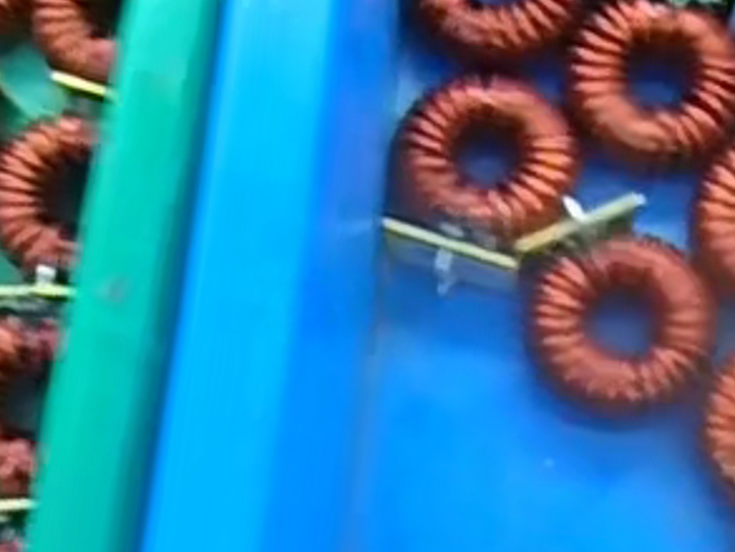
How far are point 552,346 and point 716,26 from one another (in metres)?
0.075

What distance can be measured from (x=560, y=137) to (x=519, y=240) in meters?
0.024

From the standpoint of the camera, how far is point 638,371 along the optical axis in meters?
0.273

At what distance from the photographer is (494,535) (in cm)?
27.8

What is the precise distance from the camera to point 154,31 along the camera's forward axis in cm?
24.0

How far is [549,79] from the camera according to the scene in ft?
0.981

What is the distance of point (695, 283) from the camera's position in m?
0.279

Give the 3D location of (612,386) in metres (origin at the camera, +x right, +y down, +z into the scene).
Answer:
(0.045, 0.020, 0.273)

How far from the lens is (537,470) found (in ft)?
0.935

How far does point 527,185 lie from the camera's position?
0.286 meters

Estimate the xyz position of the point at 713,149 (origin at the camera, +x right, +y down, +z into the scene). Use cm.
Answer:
(6.8, -2.5, 28.9)

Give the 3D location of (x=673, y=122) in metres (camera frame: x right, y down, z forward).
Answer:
(0.060, -0.030, 0.289)

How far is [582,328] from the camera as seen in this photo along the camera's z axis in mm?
279

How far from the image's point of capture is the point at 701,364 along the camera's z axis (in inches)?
10.95
